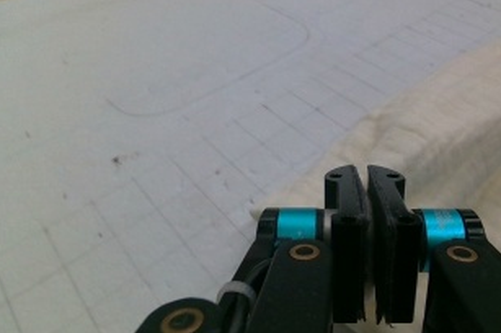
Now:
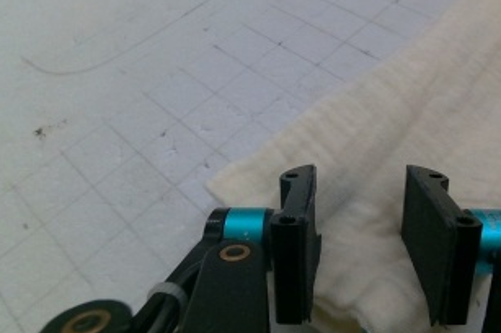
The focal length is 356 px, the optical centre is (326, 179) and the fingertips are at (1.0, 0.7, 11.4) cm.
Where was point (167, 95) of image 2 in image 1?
[222, 141]
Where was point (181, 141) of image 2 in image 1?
[232, 179]
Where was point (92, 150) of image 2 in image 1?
[158, 180]
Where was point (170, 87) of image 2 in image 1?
[225, 135]
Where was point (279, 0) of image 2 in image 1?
[319, 74]
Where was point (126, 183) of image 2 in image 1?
[184, 209]
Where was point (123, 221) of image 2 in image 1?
[180, 239]
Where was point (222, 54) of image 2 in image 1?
[269, 113]
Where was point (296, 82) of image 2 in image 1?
[329, 142]
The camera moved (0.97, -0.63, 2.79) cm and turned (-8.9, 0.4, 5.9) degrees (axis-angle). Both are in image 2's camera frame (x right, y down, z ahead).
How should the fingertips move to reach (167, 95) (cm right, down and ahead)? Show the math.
Same point in image 1: (222, 141)
Lens distortion: small
With the camera's turn undone = (222, 141) rotated by (8.9, -0.4, -5.9) degrees = (210, 95)
Parallax in x = 210 - 167 = 43 px
Pixels from centre = 210 - 326 = -116 px
Depth = (focal length * move right - pixels from centre * move ahead) / parallax = (356 * 0.97 - (-116) * 2.79) / 43 = (345.32 - (-323.64)) / 43 = 668.96 / 43 = 15.6 cm
Right of the camera = (x - centre x) * depth / focal length = (167 - 326) * 15.6 / 356 = -7.0 cm
Down from the camera = (y - centre y) * depth / focal length = (95 - 179) * 15.6 / 356 = -3.7 cm
From the fingertips = (right, down, depth) - fingertips = (-7.0, -3.7, 15.6) - (1.0, 0.7, 11.4) = (-8.0, -4.4, 4.2) cm
Between the fingers? no
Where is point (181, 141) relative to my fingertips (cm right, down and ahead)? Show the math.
Same point in image 1: (232, 179)
Lens distortion: small
With the camera's turn undone = (232, 179) rotated by (8.9, -0.4, -5.9) degrees = (226, 133)
Parallax in x = 226 - 181 = 45 px
Pixels from centre = 226 - 326 = -100 px
Depth = (focal length * move right - pixels from centre * move ahead) / parallax = (356 * 0.97 - (-100) * 2.79) / 45 = (345.32 - (-279)) / 45 = 624.32 / 45 = 13.9 cm
Right of the camera = (x - centre x) * depth / focal length = (181 - 326) * 13.9 / 356 = -5.7 cm
Down from the camera = (y - centre y) * depth / focal length = (141 - 179) * 13.9 / 356 = -1.5 cm
From the fingertips = (right, down, depth) - fingertips = (-5.7, -1.5, 13.9) - (1.0, 0.7, 11.4) = (-6.7, -2.2, 2.5) cm
Between the fingers? no
